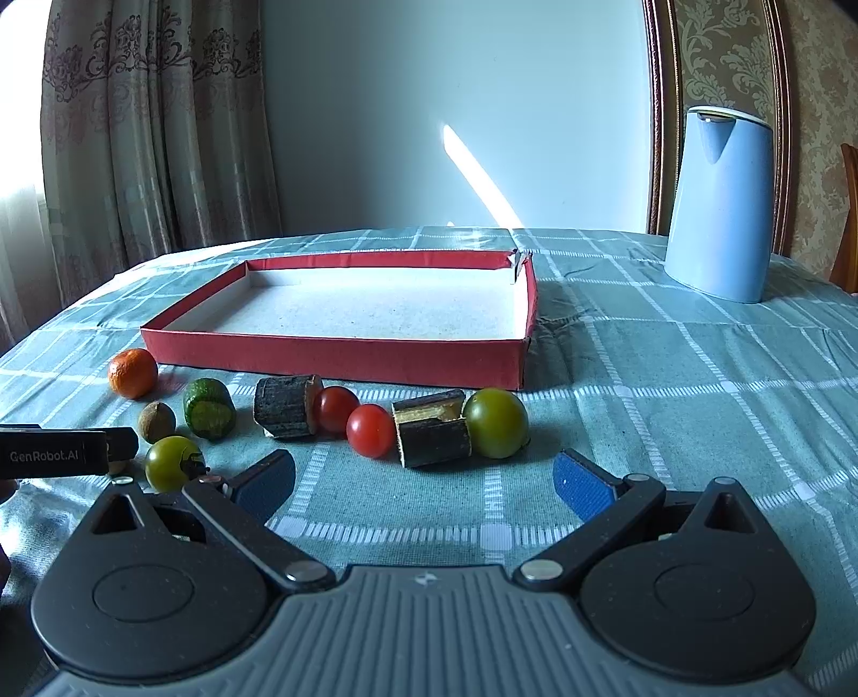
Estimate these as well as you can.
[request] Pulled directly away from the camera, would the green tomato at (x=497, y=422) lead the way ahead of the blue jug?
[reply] no
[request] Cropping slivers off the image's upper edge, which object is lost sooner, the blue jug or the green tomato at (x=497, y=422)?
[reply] the blue jug
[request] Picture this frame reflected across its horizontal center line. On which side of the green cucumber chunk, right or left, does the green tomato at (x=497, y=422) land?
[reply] right
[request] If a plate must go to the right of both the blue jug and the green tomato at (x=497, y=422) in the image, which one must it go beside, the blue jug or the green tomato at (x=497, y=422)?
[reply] the blue jug
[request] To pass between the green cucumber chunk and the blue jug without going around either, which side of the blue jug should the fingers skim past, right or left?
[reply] left
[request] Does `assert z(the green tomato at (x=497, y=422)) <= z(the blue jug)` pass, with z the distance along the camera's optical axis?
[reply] yes
